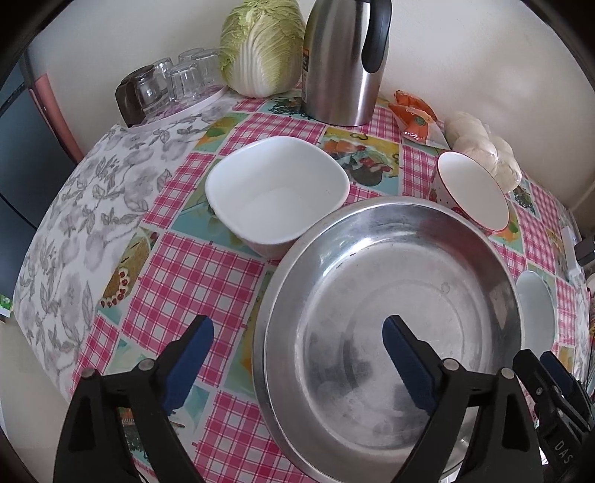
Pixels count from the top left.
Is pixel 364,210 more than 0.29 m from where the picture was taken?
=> No.
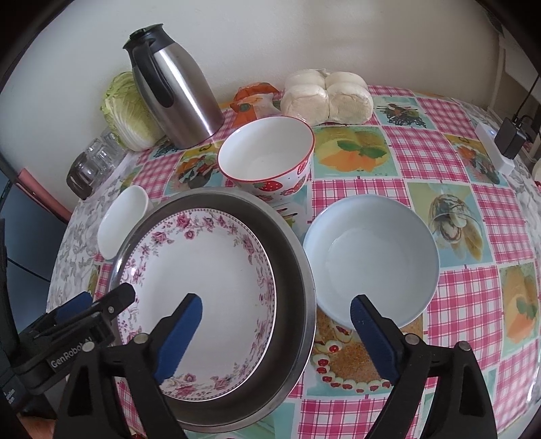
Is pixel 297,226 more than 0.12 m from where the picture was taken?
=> Yes.
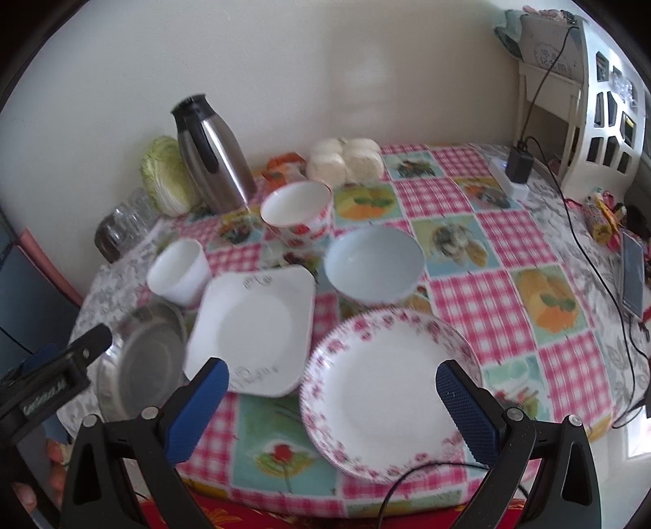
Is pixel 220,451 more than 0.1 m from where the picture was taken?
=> Yes.
